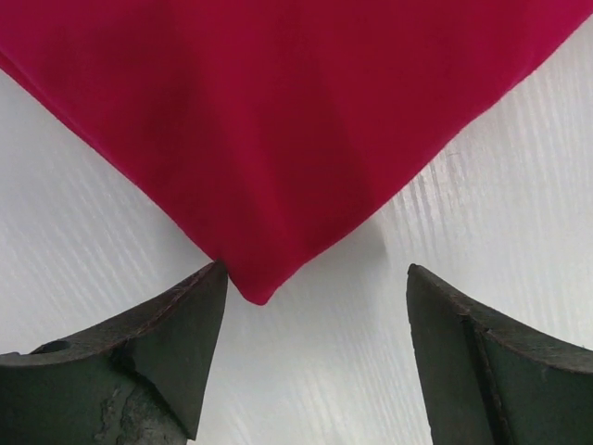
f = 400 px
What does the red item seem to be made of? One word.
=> Fabric
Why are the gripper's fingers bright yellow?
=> The gripper's fingers are actually dark grey or black, not yellow.
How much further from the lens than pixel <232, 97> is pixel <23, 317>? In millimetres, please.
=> 30mm
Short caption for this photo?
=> Gripper near a red cloth's corner
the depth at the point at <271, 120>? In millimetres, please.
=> 137mm
